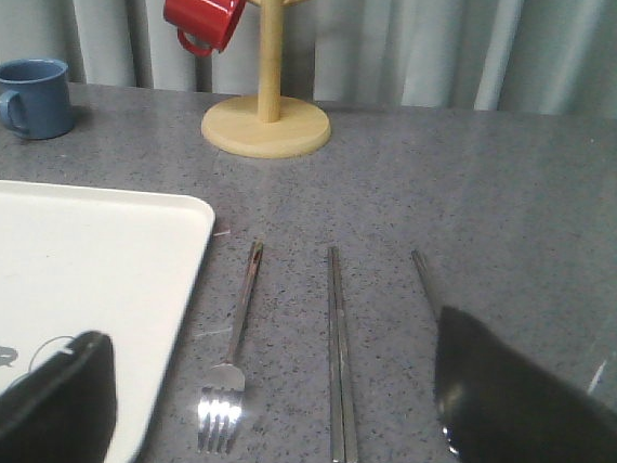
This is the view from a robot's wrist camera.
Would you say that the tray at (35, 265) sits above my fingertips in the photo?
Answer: Yes.
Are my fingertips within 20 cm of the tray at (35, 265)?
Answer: No.
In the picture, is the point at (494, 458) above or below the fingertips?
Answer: Below.
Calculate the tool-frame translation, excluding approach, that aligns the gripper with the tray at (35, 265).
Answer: Left by 18.0 cm, down by 10.3 cm.
